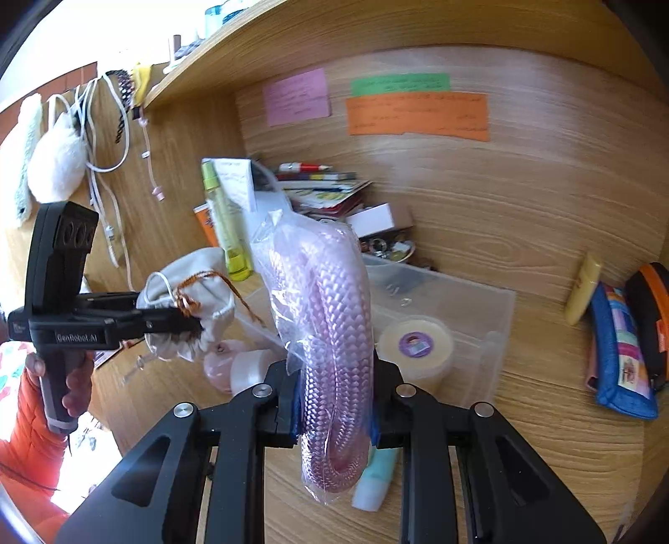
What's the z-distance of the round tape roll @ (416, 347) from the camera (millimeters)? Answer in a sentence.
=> Its depth is about 201 mm.
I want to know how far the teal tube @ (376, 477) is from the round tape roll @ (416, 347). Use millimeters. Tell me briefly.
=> Looks like 114 mm.
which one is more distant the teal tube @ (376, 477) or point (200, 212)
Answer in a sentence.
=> Point (200, 212) is the more distant one.
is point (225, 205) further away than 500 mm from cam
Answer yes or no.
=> No.
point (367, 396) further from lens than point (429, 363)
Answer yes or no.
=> No.
